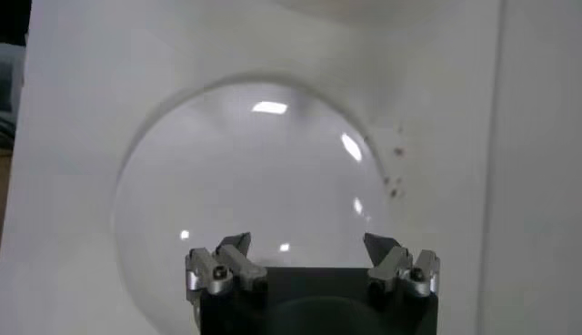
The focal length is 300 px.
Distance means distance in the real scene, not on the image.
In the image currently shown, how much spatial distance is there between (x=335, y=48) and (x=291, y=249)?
263mm

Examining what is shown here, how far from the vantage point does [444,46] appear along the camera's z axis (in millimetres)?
419

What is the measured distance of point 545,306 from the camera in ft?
1.478

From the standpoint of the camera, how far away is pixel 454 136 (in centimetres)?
42.2

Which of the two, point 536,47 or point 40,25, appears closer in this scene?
point 40,25

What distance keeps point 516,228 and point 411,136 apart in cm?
21.8

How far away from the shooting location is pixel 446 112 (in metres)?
0.420

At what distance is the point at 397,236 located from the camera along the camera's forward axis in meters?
0.404

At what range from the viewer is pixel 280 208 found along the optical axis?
0.368 m

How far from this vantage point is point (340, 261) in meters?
0.386

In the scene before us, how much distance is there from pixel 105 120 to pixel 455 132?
44.9cm

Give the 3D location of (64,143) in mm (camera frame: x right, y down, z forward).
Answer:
(-250, -28, 320)

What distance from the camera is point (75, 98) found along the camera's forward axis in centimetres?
32.2

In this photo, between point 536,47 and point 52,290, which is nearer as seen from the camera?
point 52,290

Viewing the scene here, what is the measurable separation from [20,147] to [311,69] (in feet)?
1.096

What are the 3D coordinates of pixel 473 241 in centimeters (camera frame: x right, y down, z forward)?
(25.9, 10.5, 42.8)

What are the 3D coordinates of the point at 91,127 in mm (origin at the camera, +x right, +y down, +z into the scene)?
(-224, -45, 326)

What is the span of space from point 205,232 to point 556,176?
1.720ft

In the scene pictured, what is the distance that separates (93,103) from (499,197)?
54.8cm

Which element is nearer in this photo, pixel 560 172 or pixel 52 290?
pixel 52 290

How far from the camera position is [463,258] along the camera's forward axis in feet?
1.393
